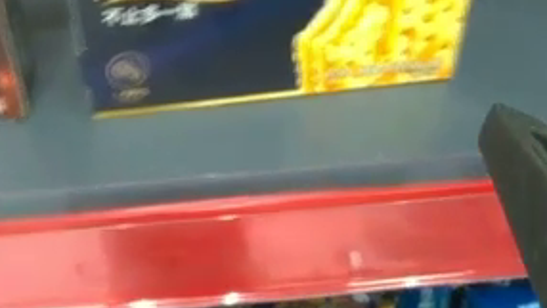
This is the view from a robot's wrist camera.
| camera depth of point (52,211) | 9 inches |
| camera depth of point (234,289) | 10 inches |
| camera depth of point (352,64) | 11 inches |
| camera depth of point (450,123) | 11 inches |
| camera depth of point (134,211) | 9 inches |
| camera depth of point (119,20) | 10 inches |
